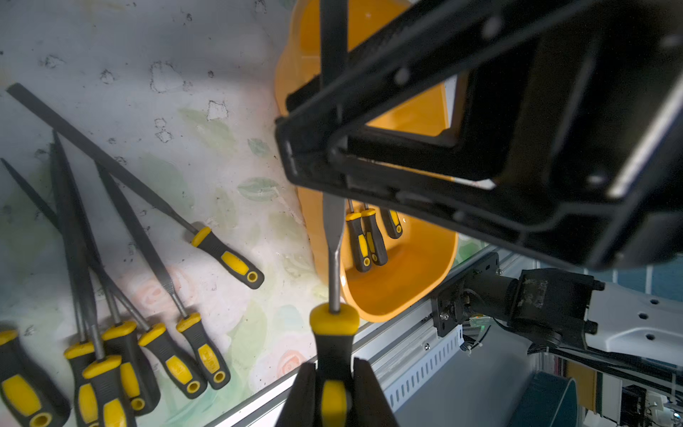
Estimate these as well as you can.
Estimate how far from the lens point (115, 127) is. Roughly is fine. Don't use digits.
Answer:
fifteen centimetres
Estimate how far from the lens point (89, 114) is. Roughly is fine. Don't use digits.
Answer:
fifteen centimetres
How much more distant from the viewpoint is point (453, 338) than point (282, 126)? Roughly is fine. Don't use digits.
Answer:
thirty-two centimetres
